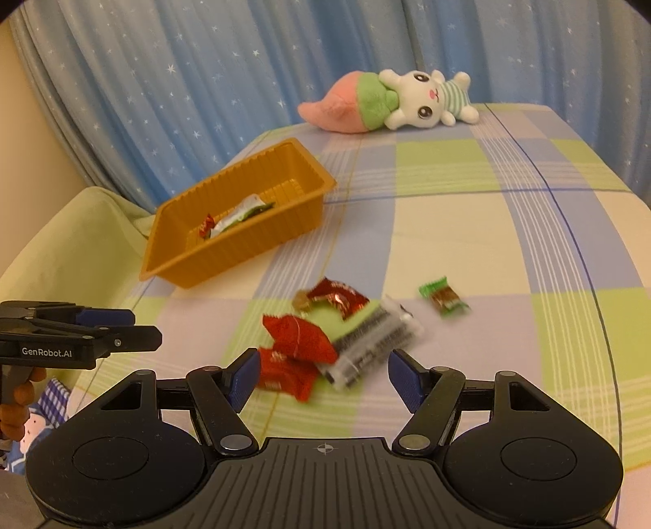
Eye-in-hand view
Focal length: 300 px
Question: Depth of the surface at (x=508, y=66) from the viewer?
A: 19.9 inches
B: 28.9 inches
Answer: A

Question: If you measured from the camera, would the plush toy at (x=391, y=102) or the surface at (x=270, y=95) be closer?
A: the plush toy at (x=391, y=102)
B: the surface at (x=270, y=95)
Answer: A

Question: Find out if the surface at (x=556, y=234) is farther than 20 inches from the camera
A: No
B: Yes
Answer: A

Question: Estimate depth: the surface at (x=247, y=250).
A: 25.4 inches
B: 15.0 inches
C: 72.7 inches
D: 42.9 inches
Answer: B

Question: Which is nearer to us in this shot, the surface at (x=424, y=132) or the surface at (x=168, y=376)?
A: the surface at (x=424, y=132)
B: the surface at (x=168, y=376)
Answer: B

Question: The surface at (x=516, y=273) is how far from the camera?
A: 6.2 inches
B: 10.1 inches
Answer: B

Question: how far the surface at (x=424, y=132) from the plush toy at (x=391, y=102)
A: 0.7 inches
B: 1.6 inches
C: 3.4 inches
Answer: C

